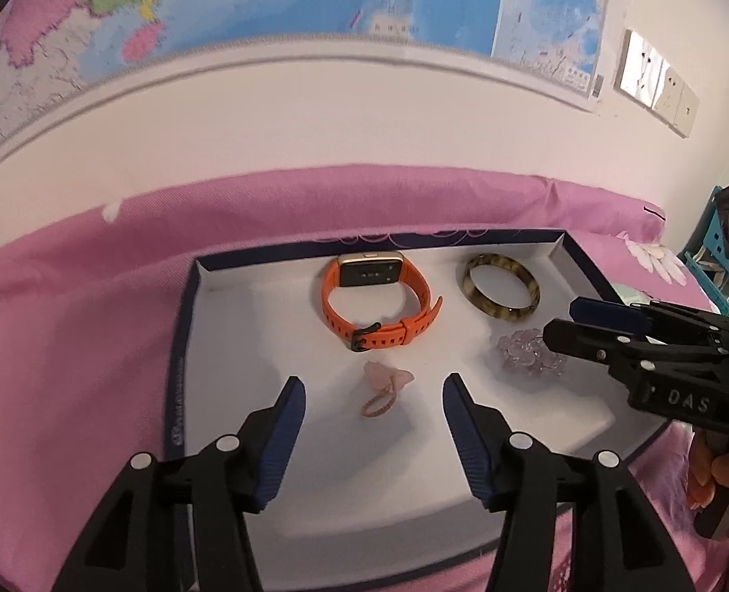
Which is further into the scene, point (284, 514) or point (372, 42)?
Point (372, 42)
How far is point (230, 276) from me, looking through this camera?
190 millimeters
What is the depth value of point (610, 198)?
311 millimeters
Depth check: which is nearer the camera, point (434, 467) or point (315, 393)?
Point (434, 467)
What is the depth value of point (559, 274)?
238 millimeters
